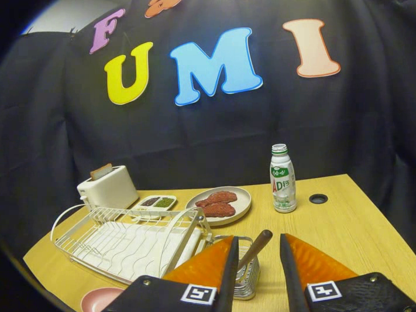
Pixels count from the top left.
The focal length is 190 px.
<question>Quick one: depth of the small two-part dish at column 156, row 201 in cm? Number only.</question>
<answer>67.0</answer>
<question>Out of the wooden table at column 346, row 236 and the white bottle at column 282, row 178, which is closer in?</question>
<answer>wooden table</answer>
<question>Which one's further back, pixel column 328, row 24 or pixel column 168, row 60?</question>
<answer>pixel column 168, row 60</answer>
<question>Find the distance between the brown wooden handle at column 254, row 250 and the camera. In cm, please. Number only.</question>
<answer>16.8</answer>
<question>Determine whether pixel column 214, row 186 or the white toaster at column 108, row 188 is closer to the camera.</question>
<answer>white toaster at column 108, row 188</answer>
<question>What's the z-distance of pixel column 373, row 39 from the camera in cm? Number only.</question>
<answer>38.4</answer>
